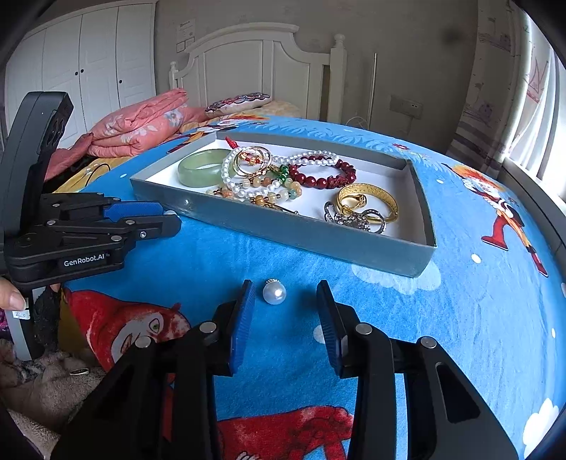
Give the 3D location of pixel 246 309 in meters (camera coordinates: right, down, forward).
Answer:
(-0.018, 0.035, 0.096)

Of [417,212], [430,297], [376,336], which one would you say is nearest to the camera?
[376,336]

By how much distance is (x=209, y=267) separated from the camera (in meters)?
0.15

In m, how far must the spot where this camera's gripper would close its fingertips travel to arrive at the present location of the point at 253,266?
0.03

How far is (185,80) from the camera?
54.43 inches

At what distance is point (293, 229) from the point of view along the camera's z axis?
0.15 meters

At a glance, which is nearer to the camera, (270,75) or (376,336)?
(376,336)

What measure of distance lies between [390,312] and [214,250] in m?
0.13

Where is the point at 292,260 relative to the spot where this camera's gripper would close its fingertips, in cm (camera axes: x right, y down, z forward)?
(0.5, -1.8, 2.3)

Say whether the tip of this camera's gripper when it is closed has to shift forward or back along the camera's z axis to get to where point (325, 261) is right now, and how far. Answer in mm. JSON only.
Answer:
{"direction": "forward", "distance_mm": 22}

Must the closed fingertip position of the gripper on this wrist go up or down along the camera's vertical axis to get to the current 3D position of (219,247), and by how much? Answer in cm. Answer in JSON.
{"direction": "up", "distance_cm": 2.6}

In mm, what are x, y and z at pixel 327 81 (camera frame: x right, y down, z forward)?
(236, -843, 973)

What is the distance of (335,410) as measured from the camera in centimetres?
7.8

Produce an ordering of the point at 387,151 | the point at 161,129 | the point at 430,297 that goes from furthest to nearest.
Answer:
the point at 161,129
the point at 387,151
the point at 430,297

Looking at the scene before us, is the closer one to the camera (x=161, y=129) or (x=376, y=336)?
(x=376, y=336)

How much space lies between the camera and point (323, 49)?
86.3 centimetres

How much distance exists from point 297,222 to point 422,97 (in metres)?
1.16

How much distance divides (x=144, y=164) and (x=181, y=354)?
0.37 metres

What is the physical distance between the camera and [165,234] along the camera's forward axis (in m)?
0.16

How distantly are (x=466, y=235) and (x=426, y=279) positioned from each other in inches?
3.98

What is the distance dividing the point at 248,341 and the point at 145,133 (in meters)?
1.17

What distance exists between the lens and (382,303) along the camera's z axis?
124 millimetres

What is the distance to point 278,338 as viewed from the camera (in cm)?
10.9

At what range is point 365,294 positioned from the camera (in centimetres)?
13.0

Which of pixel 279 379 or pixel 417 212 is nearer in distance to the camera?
pixel 279 379

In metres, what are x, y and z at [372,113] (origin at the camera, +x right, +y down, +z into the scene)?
(0.471, -0.648, 0.976)

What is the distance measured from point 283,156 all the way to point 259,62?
1.24 m
